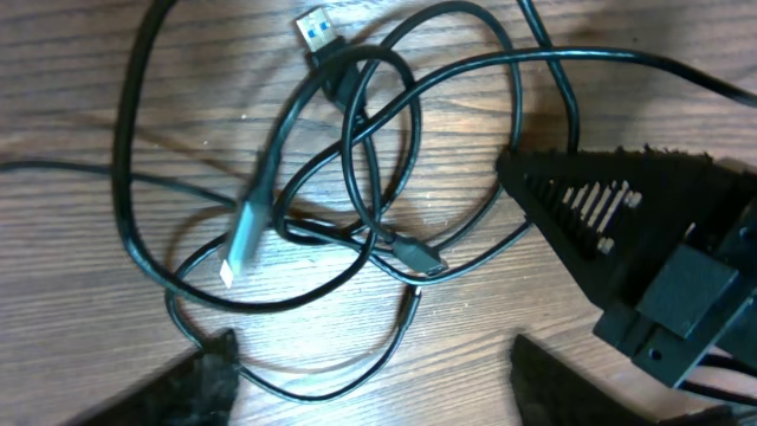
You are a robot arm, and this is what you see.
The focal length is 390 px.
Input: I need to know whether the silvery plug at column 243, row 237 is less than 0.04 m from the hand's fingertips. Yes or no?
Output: No
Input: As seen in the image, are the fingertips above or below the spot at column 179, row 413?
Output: Above
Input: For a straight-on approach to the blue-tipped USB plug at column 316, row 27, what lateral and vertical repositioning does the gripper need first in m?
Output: left 0.02, up 0.07
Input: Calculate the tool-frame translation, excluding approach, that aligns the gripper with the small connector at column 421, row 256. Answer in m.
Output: right 0.02, down 0.03
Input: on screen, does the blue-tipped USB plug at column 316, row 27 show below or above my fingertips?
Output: Above
